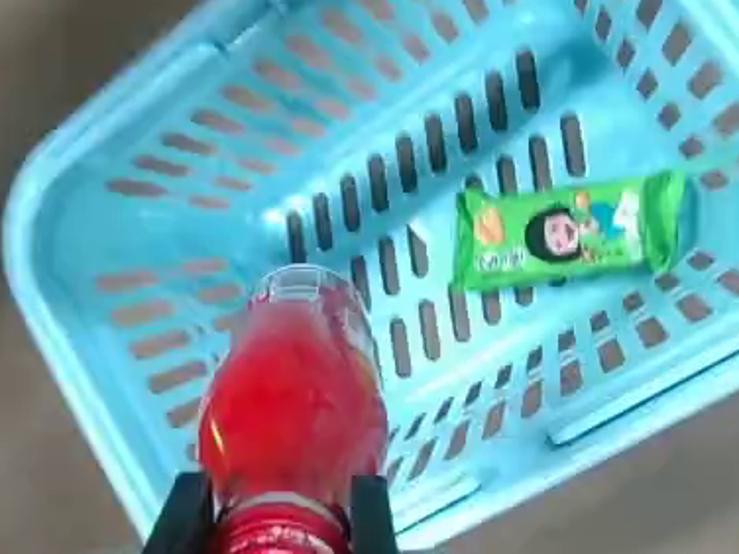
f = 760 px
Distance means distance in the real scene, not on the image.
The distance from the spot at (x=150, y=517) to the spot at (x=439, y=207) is 24.6 cm.
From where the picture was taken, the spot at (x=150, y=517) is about 33.2 cm away.
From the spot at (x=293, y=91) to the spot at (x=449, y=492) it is 21.0 cm.
